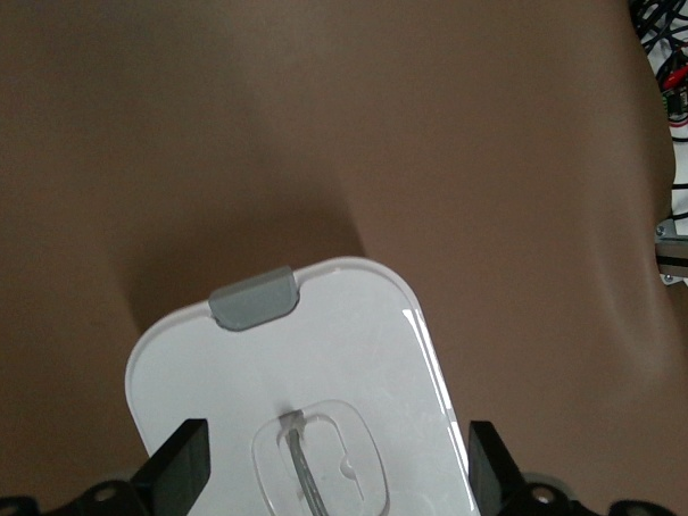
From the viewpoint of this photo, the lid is 344mm away.
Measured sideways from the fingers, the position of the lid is 23mm to the left.
